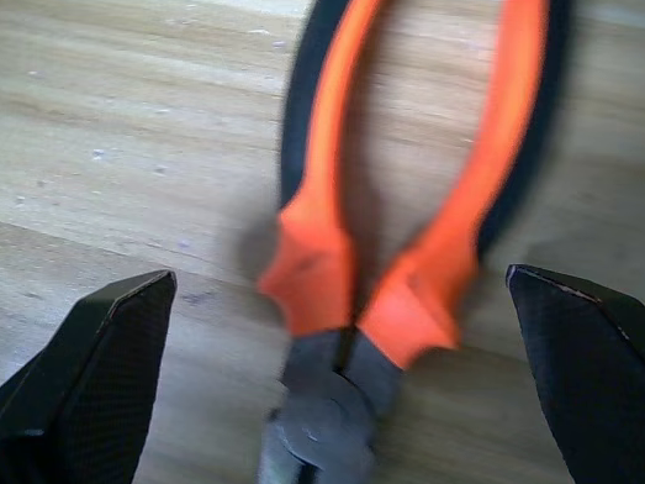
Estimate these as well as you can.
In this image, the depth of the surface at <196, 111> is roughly 0.119 m.
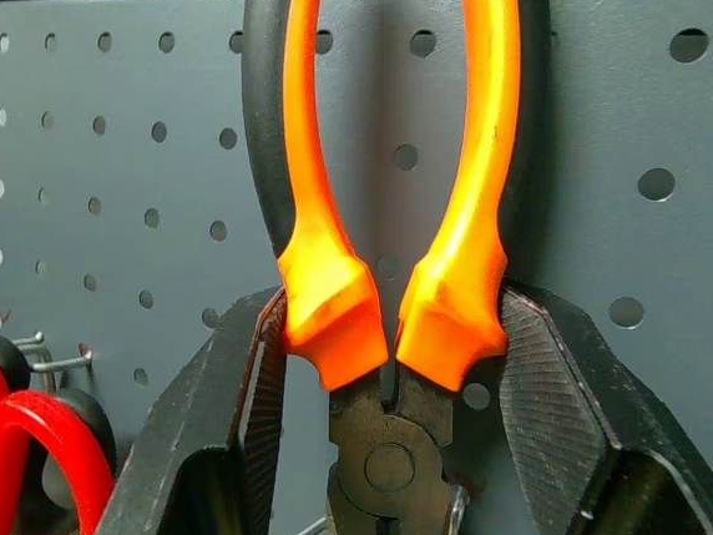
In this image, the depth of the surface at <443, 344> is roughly 0.085 m.
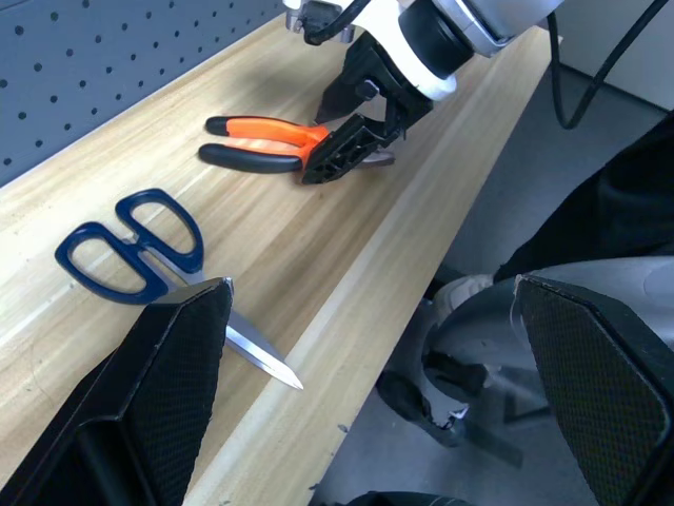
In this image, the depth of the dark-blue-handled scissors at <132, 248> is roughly 0.272 m.
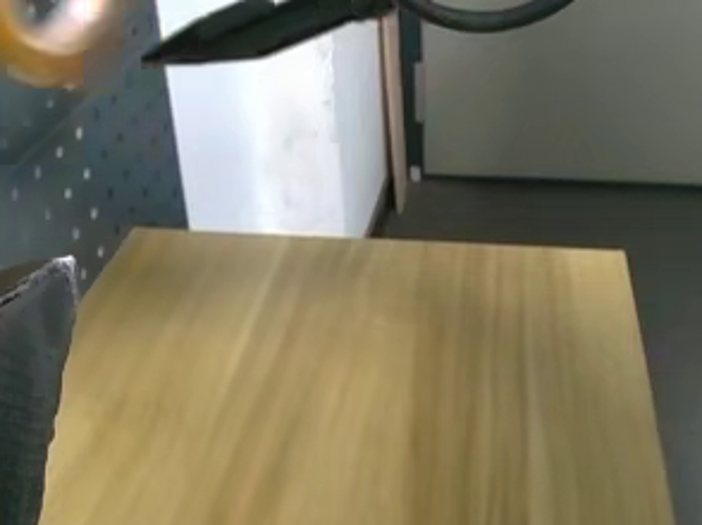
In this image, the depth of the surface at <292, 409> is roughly 0.412 m.
